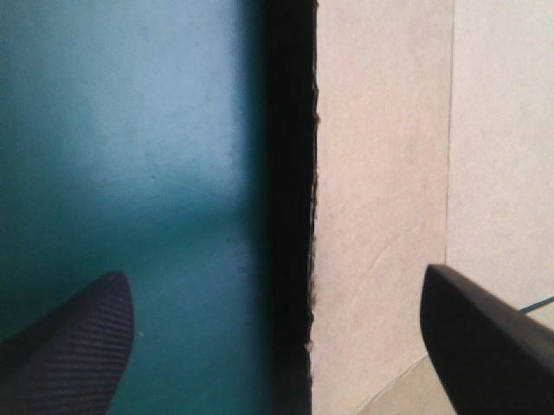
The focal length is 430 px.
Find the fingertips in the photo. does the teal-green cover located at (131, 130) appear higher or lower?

Higher

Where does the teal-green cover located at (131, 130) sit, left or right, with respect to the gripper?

Left

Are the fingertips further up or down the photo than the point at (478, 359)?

Up

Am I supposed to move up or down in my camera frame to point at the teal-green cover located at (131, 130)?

Up

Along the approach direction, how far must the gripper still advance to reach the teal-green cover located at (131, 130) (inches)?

About 1.3 inches

